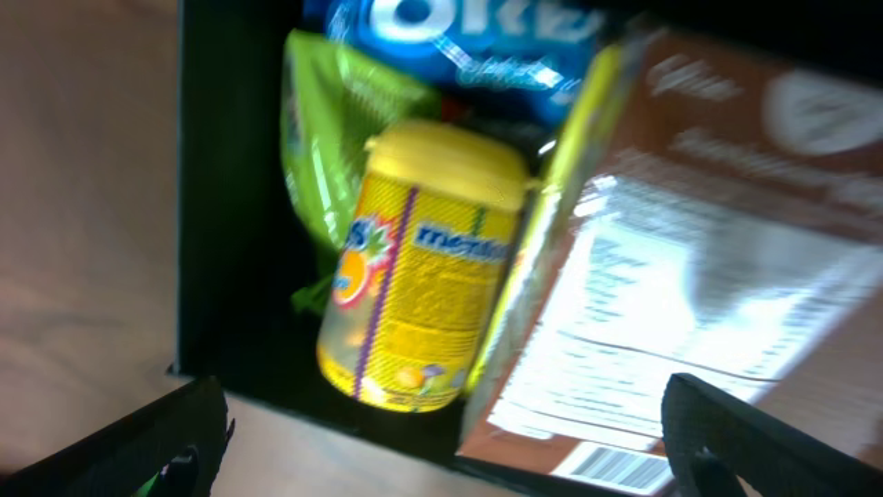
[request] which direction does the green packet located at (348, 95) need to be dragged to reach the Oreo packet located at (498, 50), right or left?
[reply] right
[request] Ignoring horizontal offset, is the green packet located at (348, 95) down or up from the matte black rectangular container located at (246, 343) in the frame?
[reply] up
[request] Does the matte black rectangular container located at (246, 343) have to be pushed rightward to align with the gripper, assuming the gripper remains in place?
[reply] Yes.
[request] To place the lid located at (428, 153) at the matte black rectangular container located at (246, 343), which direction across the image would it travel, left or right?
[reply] left
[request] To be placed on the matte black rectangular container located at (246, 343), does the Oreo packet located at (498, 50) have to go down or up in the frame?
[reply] down
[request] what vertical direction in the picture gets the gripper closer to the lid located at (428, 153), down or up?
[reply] up
